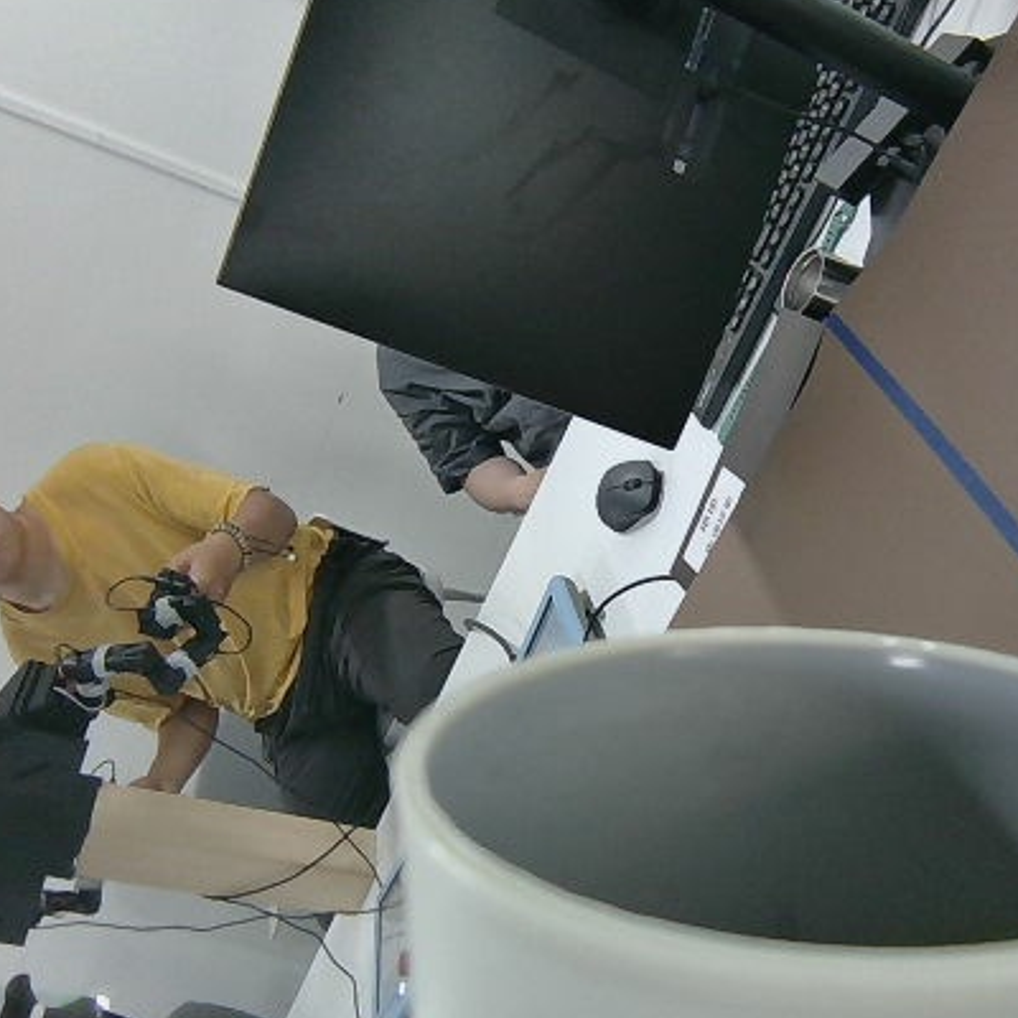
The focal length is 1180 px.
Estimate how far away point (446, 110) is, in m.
0.707
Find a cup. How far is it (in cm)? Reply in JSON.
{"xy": [767, 894], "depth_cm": 16.1}
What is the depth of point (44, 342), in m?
2.480
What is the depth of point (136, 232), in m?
2.422
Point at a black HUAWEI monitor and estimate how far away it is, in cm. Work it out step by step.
Location: (522, 146)
Edges: (289, 71), (754, 237)
Size in the image = sqrt((754 - 289)**2 + (237 - 71)**2) = 494 px
Physical size ~ 31.2 cm
Depth = focal length * physical size / size in the image = 1180 * 31.2 / 494 = 74.5 cm
